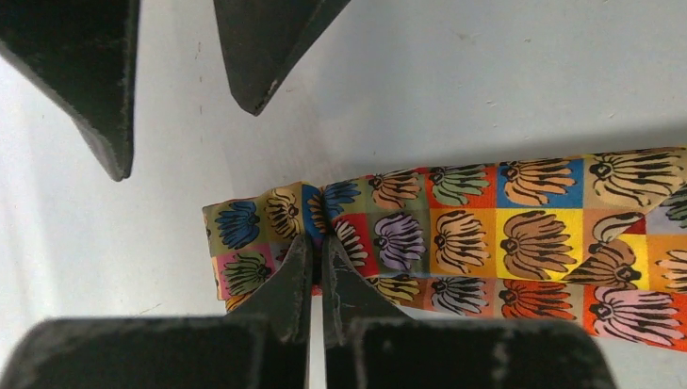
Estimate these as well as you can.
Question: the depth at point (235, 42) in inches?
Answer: 5.2

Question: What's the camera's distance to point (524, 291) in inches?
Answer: 4.7

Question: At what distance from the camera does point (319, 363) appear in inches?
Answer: 3.0

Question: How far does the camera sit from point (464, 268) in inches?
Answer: 4.9

